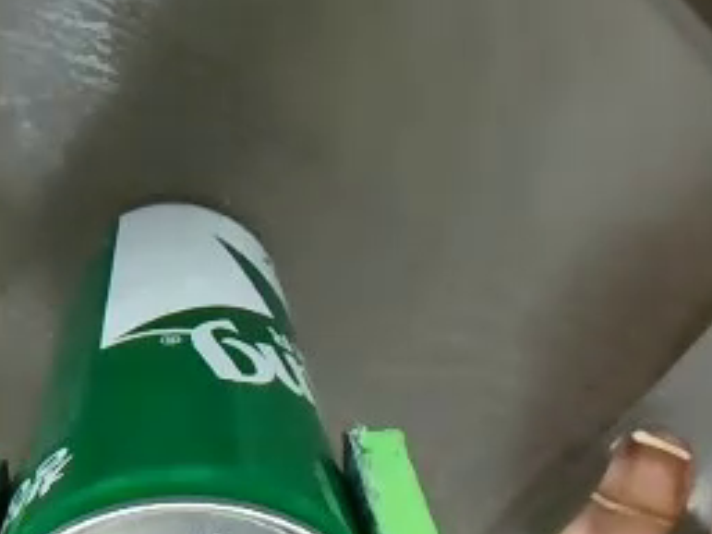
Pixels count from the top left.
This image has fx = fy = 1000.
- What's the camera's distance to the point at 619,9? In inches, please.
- The point at 619,9 sits about 9.4 in away.
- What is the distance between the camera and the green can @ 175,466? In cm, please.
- Estimated at 12.0 cm.
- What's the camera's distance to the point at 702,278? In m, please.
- That's 0.268 m.
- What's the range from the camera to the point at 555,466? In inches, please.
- The camera is 10.9 in from the point at 555,466.
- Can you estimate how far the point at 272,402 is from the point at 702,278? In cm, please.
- About 16.3 cm.
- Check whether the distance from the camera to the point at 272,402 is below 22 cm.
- yes
